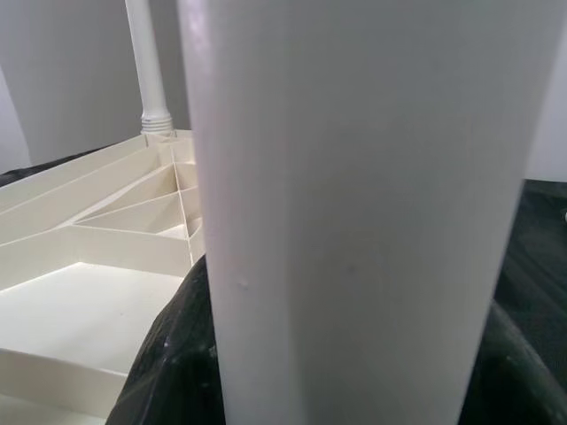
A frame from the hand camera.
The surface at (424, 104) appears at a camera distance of 0.048 metres.
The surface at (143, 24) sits 0.451 metres from the camera.
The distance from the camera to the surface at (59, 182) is 0.352 metres.
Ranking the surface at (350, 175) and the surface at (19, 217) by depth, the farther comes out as the surface at (19, 217).
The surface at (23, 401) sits 0.182 metres from the camera.
